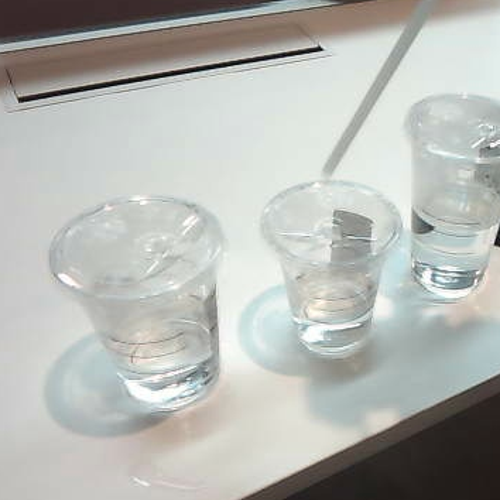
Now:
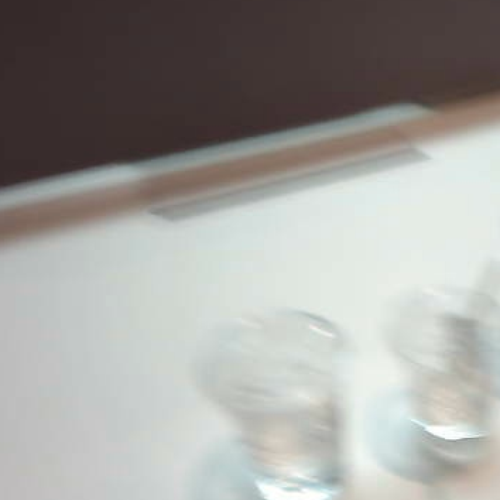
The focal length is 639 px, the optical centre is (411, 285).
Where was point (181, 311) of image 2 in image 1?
[41, 203]
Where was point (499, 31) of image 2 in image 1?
out of view
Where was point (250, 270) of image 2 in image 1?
[122, 162]
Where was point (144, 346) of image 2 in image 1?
out of view
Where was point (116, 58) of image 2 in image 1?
out of view
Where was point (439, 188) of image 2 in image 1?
[335, 85]
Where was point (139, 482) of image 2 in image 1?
out of view
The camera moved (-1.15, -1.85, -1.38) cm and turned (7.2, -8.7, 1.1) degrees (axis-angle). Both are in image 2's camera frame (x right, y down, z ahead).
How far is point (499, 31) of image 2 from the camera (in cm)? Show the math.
Same point in image 1: out of view, so can't triangulate
Depth by eye ≈ 102.7 cm
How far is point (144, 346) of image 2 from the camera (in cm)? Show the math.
Same point in image 1: out of view, so can't triangulate
Depth by eye ≈ 61.5 cm
